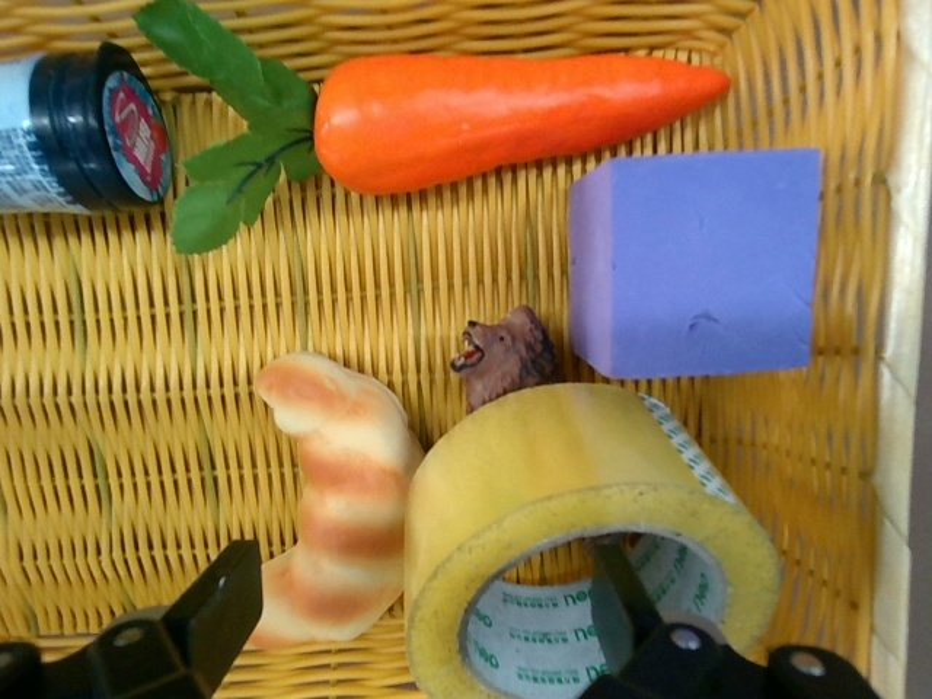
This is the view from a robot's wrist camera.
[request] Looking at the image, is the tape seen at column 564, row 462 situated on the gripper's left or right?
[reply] right
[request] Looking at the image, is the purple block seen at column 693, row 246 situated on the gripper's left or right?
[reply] right
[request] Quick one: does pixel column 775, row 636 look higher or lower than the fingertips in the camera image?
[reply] lower
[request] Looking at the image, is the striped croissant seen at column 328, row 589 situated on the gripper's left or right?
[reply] left
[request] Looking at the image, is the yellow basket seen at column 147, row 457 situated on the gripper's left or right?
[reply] left
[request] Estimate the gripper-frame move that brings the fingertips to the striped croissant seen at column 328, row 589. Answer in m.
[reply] 0.039 to the left, 0.028 down, 0.032 forward
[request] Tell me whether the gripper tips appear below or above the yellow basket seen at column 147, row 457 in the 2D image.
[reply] below
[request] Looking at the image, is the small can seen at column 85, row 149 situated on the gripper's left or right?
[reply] left
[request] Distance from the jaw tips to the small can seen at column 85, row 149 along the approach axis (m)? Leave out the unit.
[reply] 0.020
